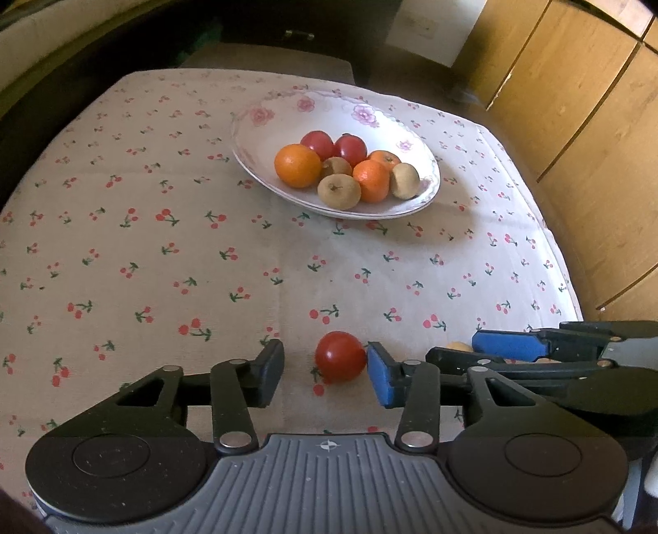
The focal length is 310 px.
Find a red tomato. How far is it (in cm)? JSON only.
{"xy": [340, 356], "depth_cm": 15.3}
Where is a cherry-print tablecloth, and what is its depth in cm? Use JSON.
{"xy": [165, 255], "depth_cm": 18.5}
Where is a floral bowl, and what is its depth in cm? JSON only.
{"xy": [267, 136], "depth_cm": 25.8}
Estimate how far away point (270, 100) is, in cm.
26.1
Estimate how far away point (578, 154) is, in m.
0.570
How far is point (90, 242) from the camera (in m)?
0.171
